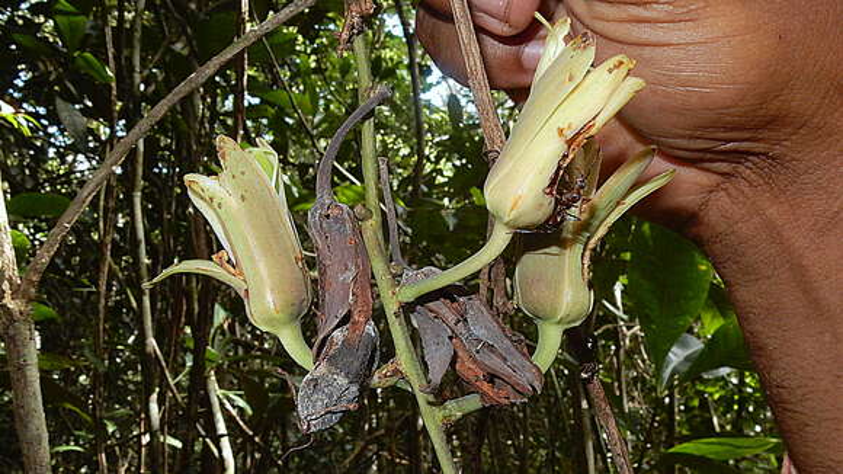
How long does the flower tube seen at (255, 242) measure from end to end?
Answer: 0.064 m
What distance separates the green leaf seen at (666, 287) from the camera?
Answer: 0.714 m
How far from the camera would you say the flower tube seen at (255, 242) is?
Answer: 0.341 m
